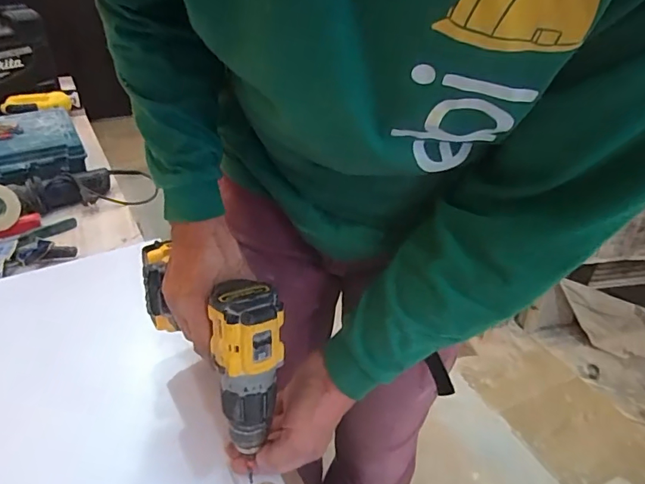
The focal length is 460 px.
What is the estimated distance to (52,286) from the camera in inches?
31.95

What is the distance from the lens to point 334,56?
25.0cm

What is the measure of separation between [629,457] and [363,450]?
38.65 inches

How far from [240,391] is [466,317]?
211 mm

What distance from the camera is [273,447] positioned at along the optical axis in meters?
0.452

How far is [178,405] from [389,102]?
465 mm

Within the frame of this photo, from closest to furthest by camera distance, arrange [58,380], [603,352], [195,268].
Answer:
[195,268], [58,380], [603,352]

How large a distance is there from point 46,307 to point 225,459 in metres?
0.480

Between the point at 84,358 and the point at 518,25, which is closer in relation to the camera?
the point at 518,25

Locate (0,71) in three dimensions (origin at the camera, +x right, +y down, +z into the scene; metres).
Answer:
(-1.045, -0.553, 1.434)

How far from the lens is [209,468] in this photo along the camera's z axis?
502 millimetres

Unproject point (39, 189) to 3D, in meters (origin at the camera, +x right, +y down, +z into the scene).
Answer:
(-0.626, -0.115, 0.981)

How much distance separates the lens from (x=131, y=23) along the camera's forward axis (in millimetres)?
373

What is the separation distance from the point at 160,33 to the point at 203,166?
0.120 m

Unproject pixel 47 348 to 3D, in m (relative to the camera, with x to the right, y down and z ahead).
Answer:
(-0.443, 0.172, 0.716)

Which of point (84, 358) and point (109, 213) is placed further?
point (109, 213)

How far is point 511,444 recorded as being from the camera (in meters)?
1.220

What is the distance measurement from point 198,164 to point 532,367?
1359 mm

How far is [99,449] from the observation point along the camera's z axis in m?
0.532

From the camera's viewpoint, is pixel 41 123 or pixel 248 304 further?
pixel 41 123

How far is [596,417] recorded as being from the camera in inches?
51.48

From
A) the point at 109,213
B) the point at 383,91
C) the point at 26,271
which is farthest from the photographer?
the point at 109,213

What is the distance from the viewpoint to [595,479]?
116.1 cm
